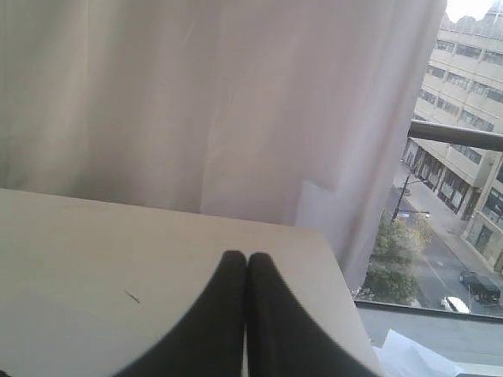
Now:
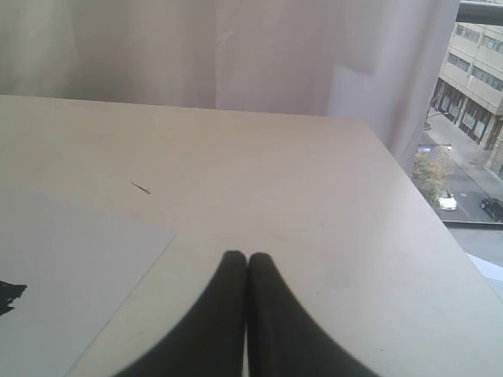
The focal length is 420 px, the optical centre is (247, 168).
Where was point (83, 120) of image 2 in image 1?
[90, 221]
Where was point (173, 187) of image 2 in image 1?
[161, 295]
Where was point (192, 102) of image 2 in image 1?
[182, 203]
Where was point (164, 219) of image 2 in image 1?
[152, 327]
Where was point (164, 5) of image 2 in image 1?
[167, 129]
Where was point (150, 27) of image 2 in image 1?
[153, 144]
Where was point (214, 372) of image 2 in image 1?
on the gripper
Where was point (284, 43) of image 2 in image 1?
[262, 163]
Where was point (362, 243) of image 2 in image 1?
hidden
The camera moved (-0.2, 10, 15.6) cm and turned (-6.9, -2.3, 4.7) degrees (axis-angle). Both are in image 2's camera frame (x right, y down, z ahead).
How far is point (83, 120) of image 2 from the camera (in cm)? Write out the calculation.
Match in image 1: (90, 221)
Lens distortion: small
With the camera's turn undone = (90, 221) rotated by (6.9, 2.3, -4.7) degrees = (113, 181)
Parallax in y = 181 - 120 = 61 px
Pixels from centre = 181 - 168 = 13 px
Depth = (focal length * move down - pixels from centre * move ahead) / parallax = (420 * 10 - 13 * 15.6) / 61 = (4200 - 202.8) / 61 = 3997.2 / 61 = 65.5 cm
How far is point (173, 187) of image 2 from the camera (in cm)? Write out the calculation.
Match in image 1: (161, 295)
Lens distortion: small
With the camera's turn undone = (161, 295) rotated by (6.9, 2.3, -4.7) degrees = (189, 246)
Parallax in y = 246 - 187 = 59 px
Pixels from centre = 246 - 168 = 78 px
Depth = (focal length * move down - pixels from centre * move ahead) / parallax = (420 * 10 - 78 * 15.6) / 59 = (4200 - 1216.8) / 59 = 2983.2 / 59 = 50.6 cm
